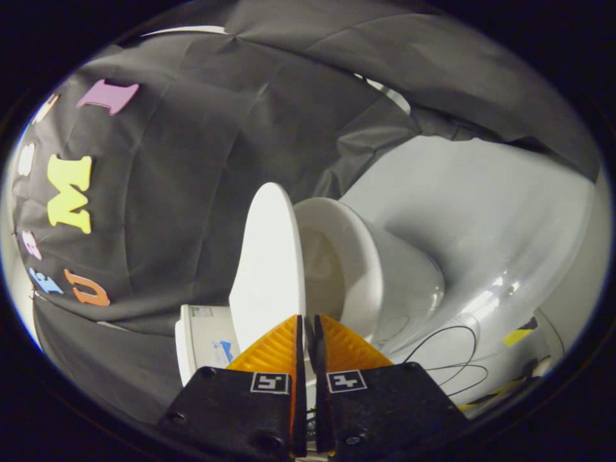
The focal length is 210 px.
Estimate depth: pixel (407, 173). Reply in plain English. Pixel (407, 173) appears at a camera distance of 68.5cm.
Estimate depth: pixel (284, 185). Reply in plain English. Pixel (284, 185) appears at a camera distance of 97.9cm.
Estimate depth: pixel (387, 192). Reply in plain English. Pixel (387, 192) appears at a camera distance of 75.0cm.
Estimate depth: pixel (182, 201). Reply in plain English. Pixel (182, 201) appears at a camera distance of 79.4cm.
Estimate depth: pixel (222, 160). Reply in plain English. Pixel (222, 160) appears at a camera distance of 78.3cm.
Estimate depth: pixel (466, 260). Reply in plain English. Pixel (466, 260) appears at a camera distance of 41.4cm.
